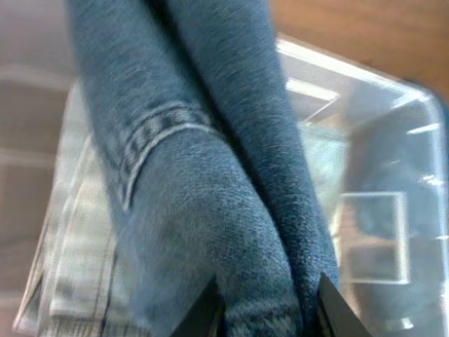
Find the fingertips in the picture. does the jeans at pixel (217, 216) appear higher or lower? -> higher
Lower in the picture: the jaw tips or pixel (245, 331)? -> pixel (245, 331)
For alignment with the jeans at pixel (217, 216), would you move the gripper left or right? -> left
